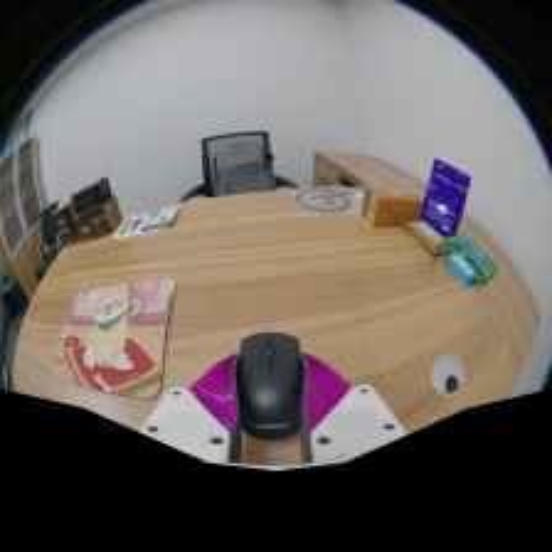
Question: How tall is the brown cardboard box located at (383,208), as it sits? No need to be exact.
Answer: 77 mm.

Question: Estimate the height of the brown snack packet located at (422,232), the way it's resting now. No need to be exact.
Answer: 33 mm.

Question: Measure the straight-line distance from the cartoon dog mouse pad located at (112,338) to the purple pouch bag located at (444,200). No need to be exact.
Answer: 751 mm.

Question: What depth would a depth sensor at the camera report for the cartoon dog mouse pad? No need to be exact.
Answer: 242 mm.

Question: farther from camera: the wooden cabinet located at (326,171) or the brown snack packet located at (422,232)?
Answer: The wooden cabinet.

